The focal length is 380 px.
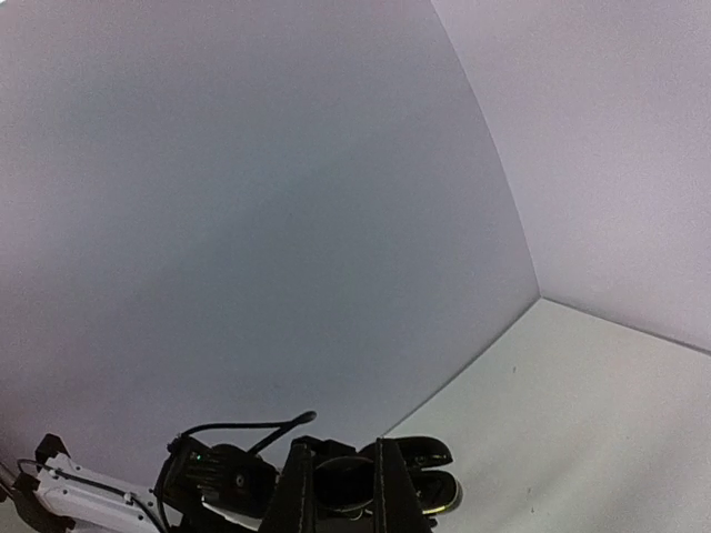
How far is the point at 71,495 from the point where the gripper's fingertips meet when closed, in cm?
38.7

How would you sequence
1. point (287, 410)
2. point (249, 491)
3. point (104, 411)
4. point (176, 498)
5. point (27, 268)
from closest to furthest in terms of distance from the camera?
point (249, 491)
point (176, 498)
point (27, 268)
point (104, 411)
point (287, 410)

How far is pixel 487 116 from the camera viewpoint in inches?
25.26

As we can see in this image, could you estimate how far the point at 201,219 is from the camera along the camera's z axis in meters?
0.49

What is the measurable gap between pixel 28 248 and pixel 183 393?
309 millimetres

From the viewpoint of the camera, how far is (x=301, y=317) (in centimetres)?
57.4

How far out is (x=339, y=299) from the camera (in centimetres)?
59.5

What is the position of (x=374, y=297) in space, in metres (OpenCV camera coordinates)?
(0.044, 0.049, 0.622)

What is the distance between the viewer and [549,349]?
654 mm

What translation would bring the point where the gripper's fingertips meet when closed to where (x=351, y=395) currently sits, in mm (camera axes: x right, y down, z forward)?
(7, 171, 546)

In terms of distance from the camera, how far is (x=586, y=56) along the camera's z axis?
1.316 ft

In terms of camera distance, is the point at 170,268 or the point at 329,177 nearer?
the point at 170,268

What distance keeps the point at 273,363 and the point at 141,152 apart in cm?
36.2

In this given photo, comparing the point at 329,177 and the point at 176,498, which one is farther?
the point at 329,177

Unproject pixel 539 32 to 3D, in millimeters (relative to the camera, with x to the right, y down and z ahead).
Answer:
(280, -343, 438)

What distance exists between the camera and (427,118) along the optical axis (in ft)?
1.99

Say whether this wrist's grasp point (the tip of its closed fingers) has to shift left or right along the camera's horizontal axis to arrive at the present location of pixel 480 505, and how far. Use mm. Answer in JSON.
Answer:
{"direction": "right", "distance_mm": 195}

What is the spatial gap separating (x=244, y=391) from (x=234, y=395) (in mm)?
17

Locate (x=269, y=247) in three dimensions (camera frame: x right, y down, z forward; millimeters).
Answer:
(-111, -29, 535)

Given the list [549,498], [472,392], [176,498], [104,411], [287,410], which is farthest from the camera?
[472,392]

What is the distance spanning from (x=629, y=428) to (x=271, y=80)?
73.5 centimetres

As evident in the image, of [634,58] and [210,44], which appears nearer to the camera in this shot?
[634,58]

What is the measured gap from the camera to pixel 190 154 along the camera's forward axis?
465 millimetres

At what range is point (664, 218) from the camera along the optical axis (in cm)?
43.2

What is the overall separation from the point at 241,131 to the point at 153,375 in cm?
36.9

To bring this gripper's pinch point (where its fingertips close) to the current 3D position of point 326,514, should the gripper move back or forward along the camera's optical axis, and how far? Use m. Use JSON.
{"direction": "back", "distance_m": 0.030}

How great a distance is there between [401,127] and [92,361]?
1.947ft
